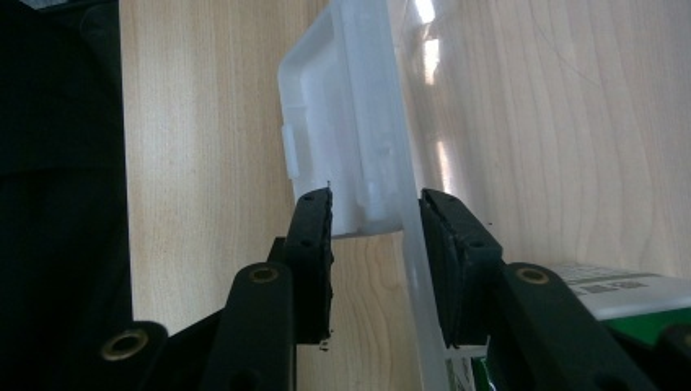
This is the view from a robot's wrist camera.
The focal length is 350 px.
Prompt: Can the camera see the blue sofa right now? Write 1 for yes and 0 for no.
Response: 0

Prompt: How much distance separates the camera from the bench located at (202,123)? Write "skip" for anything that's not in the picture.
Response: Approximately 18.5 cm.

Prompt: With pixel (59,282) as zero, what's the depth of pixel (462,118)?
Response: Approximately -4.5 cm.

